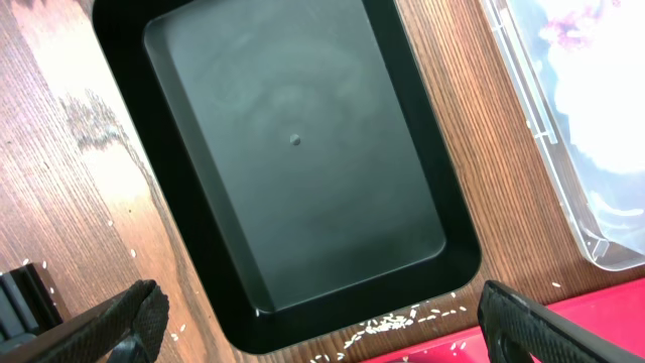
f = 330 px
### In the gripper's frame of reference, is the black tray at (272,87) up or down from the jaws' axis, and how much?
a: 27 millimeters up b: 27 millimeters down
a

### How far do I shift left or right to line up with the black tray?
a: 38 millimeters to the right b: 38 millimeters to the left
b

### If we only count the gripper's forward direction, how far is the black tray from the fingertips?
a: 186 millimeters b: 127 millimeters
a

